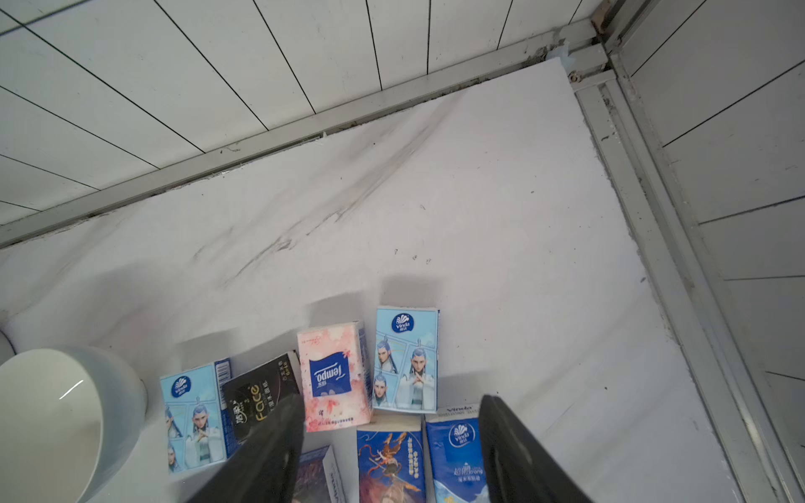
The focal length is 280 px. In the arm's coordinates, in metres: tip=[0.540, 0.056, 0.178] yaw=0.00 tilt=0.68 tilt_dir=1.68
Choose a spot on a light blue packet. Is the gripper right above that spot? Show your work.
Light blue packet: pixel (408, 362)
Spot straight below the gripper: (408, 357)
Offset right in the image ≈ 0.000 m
Offset up in the image ≈ -0.003 m
Image right, in the arm's axes = (cos(yaw), sin(yaw)) = (cos(0.00), sin(0.00)) = (1.000, 0.000)
Image up, in the arm's axes = (-sin(yaw), cos(yaw)) = (0.000, 1.000)
Move = offset right × image right + offset up × image up = 0.000 × (1.000, 0.000) + (-0.003) × (0.000, 1.000) = (0.000, -0.003) m
New position = tip + move = (0.540, 0.056) + (0.000, -0.003) = (0.540, 0.053) m
Distance to move = √(0.000² + (-0.003)²) = 0.003 m
Lined up (within 0.02 m)? 0.003 < 0.02, so yes
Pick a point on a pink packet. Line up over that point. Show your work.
Pink packet: pixel (331, 374)
Spot straight below the gripper: (408, 357)
Offset right in the image ≈ -0.061 m
Offset up in the image ≈ -0.013 m
Image right, in the arm's axes = (cos(yaw), sin(yaw)) = (cos(0.00), sin(0.00)) = (1.000, 0.000)
Image up, in the arm's axes = (-sin(yaw), cos(yaw)) = (0.000, 1.000)
Move = offset right × image right + offset up × image up = -0.061 × (1.000, 0.000) + (-0.013) × (0.000, 1.000) = (-0.061, -0.013) m
New position = tip + move = (0.540, 0.056) + (-0.061, -0.013) = (0.479, 0.043) m
Distance to move = √((-0.061)² + (-0.013)²) = 0.062 m
Lined up before the move (within 0.02 m)? 0.062 ≥ 0.02, so no
